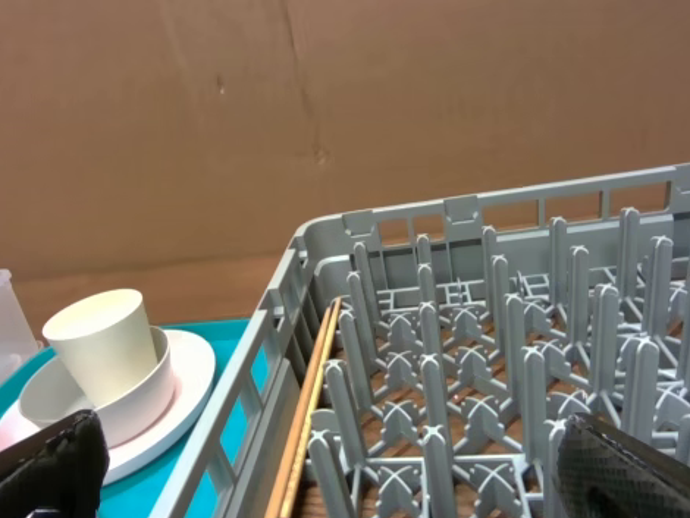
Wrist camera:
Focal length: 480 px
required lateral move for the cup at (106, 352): Left.
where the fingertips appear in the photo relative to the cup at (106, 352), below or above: Below.
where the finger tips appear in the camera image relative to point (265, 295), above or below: Below.
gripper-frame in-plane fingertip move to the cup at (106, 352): Left 173 mm, down 142 mm.
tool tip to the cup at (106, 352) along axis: 228 mm.
